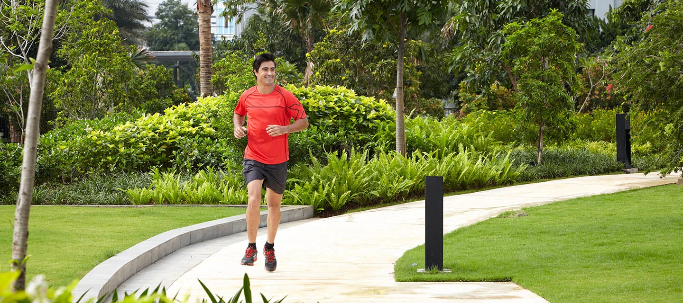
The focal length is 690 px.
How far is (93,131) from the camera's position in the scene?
12.5 metres

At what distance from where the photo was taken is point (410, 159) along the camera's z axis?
42.2 feet

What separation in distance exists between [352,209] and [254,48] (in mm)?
21079

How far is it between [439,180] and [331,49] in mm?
18554

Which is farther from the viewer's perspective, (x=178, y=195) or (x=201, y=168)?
(x=201, y=168)

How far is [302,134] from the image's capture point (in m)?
11.5

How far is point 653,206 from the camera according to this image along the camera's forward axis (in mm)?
9664

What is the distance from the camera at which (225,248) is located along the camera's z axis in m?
7.42

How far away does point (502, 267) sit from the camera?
5.96 metres

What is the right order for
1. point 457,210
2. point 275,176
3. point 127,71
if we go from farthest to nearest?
point 127,71, point 457,210, point 275,176

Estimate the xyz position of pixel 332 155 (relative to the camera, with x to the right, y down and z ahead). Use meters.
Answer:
(-0.14, 0.07, 11.33)

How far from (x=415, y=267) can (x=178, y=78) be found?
208 ft

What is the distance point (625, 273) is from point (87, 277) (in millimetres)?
4137

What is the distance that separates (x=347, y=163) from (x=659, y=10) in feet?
18.0

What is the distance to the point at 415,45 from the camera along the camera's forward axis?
2511cm

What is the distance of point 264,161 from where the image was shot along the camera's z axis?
6332 millimetres

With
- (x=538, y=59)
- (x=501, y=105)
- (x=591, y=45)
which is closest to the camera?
(x=538, y=59)

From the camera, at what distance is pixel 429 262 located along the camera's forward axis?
19.5 ft

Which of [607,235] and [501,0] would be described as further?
[501,0]

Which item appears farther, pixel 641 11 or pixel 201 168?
pixel 641 11

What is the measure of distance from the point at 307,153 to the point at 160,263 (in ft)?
18.9

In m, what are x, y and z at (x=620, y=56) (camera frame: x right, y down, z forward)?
(2.88, -0.98, 7.14)

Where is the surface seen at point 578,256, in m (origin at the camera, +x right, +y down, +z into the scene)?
(2.16, 0.96, 6.29)
